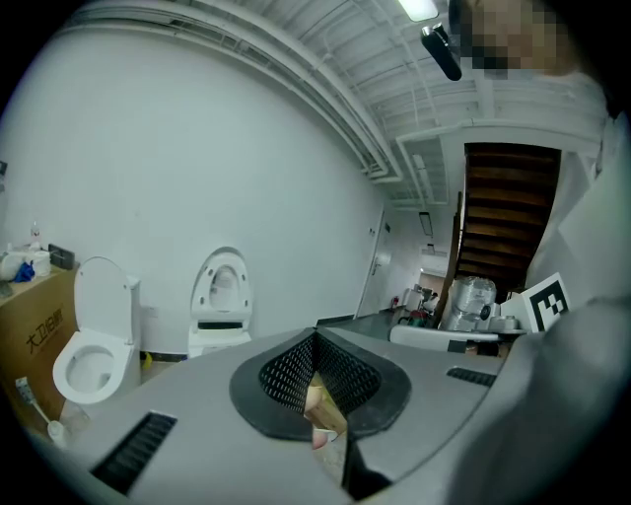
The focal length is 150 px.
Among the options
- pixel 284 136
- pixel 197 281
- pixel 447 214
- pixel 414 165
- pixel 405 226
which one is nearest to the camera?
pixel 197 281

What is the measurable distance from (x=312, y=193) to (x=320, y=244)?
543 mm

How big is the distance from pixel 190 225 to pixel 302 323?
4.627 ft

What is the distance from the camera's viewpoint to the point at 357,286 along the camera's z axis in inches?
88.18

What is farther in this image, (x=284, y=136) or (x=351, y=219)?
(x=351, y=219)

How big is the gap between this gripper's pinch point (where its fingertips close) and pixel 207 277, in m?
1.013

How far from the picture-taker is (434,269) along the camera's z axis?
3.730m

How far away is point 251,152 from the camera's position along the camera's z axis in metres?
1.006

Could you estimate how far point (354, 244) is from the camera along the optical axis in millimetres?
2042

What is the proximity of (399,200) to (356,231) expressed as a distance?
1.454 meters

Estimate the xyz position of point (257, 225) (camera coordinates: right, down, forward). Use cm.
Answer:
(-45.0, -22.6, 114.0)

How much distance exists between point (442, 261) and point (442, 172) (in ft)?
10.415

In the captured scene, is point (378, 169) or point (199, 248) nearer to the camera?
point (199, 248)

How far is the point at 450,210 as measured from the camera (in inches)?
85.85

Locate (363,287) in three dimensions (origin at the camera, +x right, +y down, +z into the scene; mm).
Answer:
(822, 568, 2365)

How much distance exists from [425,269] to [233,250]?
196.76 inches

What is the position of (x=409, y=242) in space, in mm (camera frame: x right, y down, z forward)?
(2753, -325, 3831)

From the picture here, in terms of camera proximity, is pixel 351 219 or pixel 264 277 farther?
pixel 351 219

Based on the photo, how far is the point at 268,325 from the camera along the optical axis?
51.06 inches

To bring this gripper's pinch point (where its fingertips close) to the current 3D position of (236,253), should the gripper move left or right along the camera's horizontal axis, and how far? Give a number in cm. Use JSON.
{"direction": "left", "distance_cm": 57.0}

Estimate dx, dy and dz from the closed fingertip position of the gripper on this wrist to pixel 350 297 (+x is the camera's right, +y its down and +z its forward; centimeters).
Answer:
(54.4, 61.1, 204.3)

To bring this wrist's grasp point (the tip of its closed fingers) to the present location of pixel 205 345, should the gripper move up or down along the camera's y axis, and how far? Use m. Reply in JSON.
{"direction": "down", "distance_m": 0.467}

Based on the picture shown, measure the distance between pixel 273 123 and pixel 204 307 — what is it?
1579mm

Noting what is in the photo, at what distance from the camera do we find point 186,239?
80.6 cm

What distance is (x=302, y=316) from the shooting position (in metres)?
1.560

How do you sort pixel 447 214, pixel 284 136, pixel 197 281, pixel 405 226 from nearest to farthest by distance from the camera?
pixel 197 281 < pixel 284 136 < pixel 447 214 < pixel 405 226

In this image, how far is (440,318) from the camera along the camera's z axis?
1.972 metres
